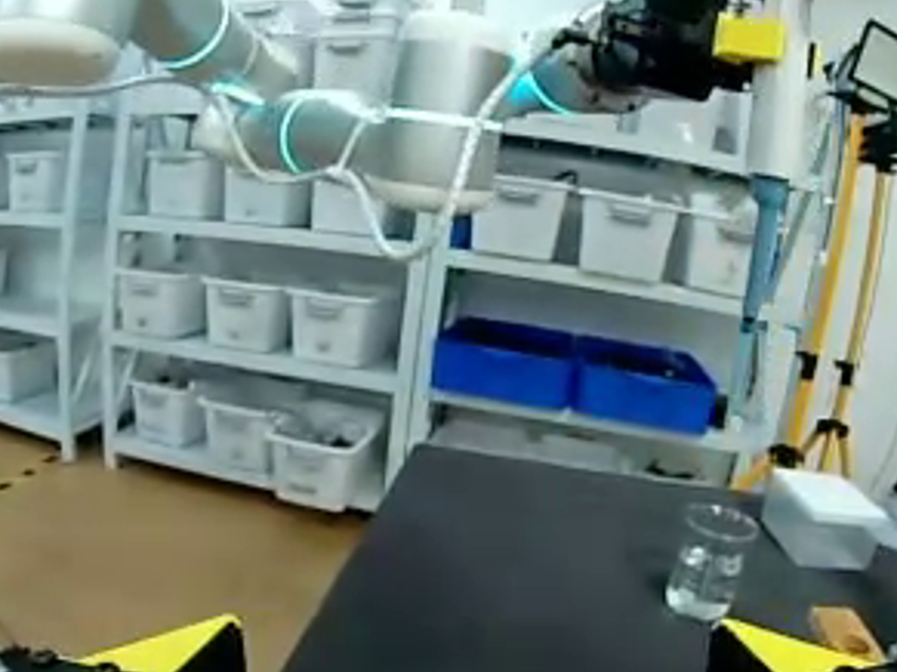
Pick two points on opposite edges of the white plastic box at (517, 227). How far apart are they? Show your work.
Real span ≈ 22.3 cm
Edge pixels: (512, 257), (525, 181)
Apparent span = √((525 - 512)² + (257 - 181)²) = 77 px
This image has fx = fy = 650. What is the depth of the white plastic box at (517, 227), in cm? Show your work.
Distance = focal length · real span / apparent span = 650 · 22.3 / 77 = 188.2 cm
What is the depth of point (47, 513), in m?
1.804
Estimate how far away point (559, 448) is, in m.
2.259
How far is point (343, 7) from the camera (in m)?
1.755
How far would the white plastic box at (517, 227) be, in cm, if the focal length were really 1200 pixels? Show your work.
Distance = focal length · real span / apparent span = 1200 · 22.3 / 77 = 347.5 cm
